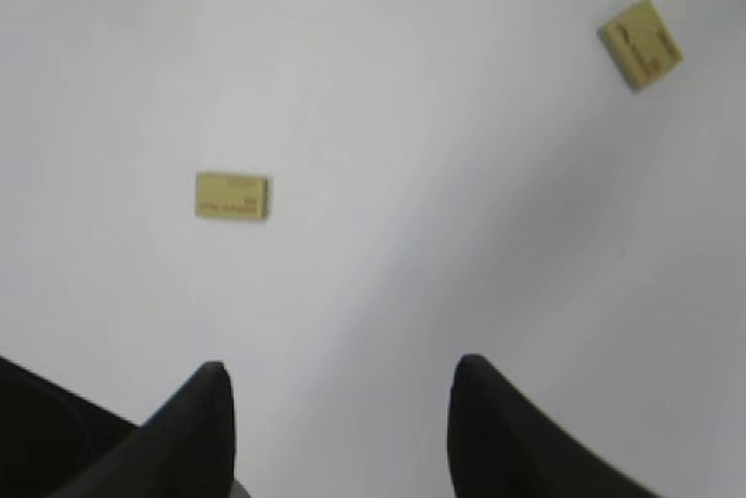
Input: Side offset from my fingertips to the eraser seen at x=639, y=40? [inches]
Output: I'd say 5 inches to the right.
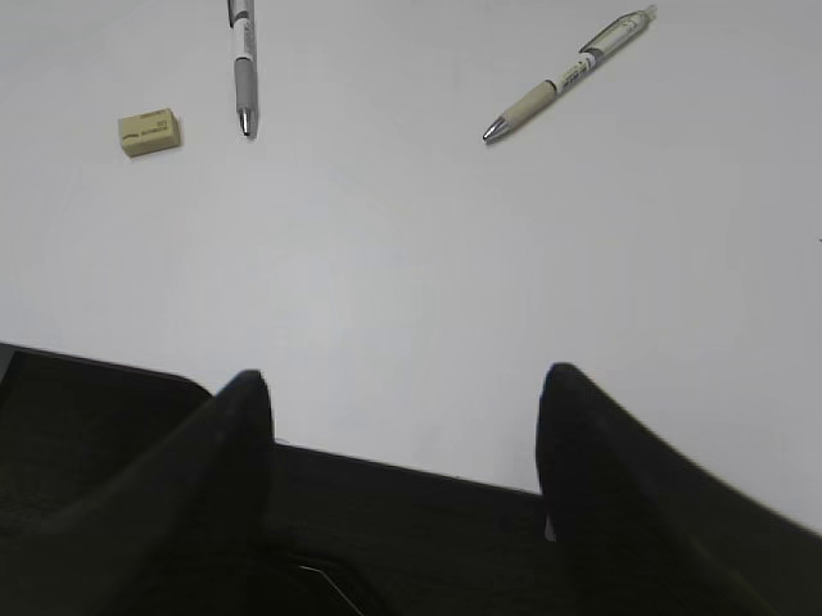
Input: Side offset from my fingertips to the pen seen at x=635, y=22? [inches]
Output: I'd say 6 inches to the right.
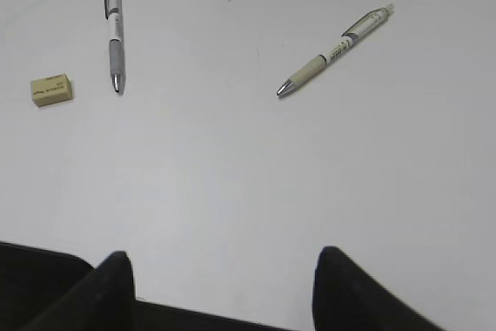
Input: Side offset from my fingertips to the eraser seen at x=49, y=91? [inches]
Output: I'd say 6 inches to the left.
